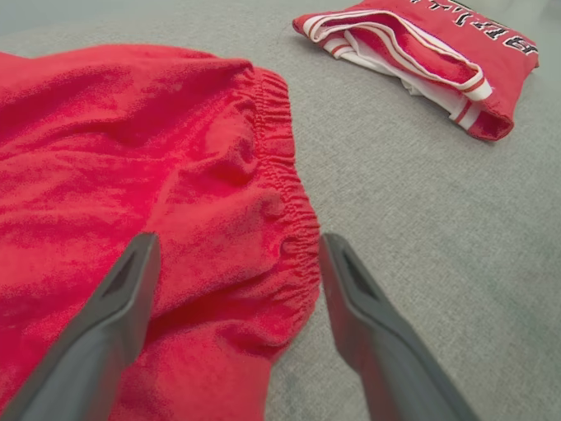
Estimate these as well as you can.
Prompt: Which is nearer to us in this shot, the jersey at (424, 40) or point (4, 7)? Tell me briefly.
Response: Should be the jersey at (424, 40).

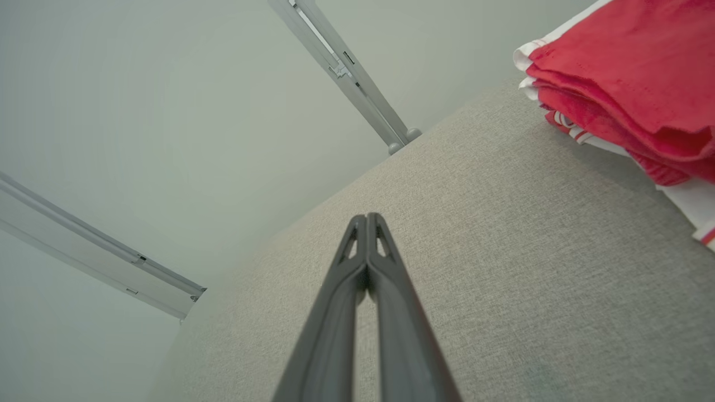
Prompt: Which is nearer to us in this shot, point (111, 196) or the garment at (632, 84)? Tell me briefly.
Response: Should be the garment at (632, 84).

